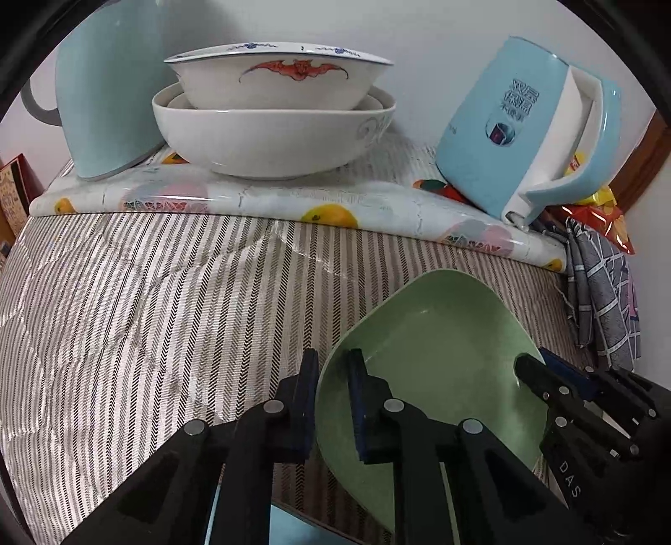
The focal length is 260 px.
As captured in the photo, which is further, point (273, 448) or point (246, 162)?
point (246, 162)

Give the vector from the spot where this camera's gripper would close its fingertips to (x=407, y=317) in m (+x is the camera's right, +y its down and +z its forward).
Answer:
(0.044, -0.019, 0.015)

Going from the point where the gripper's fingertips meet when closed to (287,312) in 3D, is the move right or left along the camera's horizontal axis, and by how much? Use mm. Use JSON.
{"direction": "left", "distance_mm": 24}

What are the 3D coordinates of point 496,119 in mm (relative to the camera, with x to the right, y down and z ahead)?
(147, -154, 156)

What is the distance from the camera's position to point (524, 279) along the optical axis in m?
0.200

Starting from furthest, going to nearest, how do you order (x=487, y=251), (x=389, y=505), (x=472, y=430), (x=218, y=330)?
(x=487, y=251) → (x=218, y=330) → (x=389, y=505) → (x=472, y=430)

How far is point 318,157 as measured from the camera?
0.470 feet

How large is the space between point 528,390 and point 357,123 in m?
0.201

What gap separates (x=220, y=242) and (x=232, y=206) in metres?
0.025

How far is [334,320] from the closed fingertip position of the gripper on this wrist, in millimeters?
24

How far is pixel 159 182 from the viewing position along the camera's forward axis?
14.7 centimetres

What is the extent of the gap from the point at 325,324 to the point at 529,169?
220 millimetres

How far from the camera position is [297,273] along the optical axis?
0.156 metres

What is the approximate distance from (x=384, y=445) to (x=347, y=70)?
178 millimetres

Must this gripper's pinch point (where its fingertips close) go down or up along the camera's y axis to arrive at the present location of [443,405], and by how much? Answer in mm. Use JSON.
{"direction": "down", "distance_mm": 33}

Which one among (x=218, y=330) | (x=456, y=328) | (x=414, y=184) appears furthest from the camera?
(x=414, y=184)

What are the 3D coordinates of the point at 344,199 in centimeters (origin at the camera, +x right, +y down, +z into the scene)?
(0.9, -6.1, 16.3)

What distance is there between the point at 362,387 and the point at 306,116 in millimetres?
126

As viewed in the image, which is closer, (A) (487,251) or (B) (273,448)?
(B) (273,448)

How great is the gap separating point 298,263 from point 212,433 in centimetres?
11.3

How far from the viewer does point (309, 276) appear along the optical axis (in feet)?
0.513

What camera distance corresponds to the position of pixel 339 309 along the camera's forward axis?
0.490 ft

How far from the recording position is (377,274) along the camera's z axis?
0.166 metres

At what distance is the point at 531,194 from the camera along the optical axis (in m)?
0.164

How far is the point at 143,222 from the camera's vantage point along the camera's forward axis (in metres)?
0.150

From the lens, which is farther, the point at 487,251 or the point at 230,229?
the point at 487,251

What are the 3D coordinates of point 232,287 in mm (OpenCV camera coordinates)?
(-58, -2, 143)
